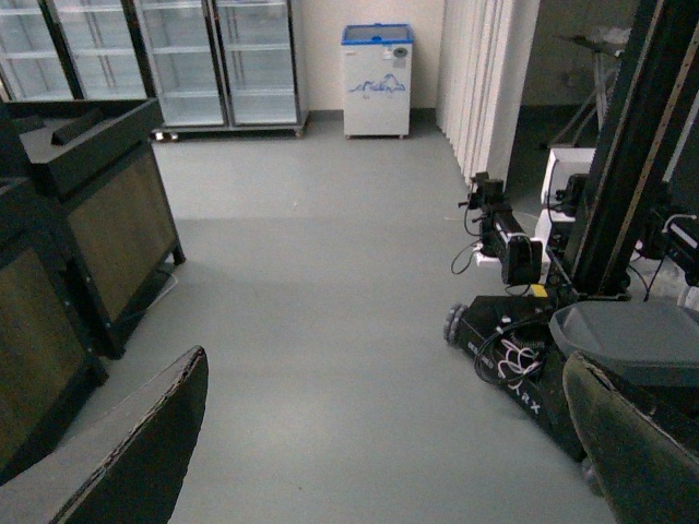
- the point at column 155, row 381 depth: 85 mm
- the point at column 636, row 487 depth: 79 mm
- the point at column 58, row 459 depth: 66 mm
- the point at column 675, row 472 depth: 71 mm
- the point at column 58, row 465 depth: 65 mm
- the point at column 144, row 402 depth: 79 mm
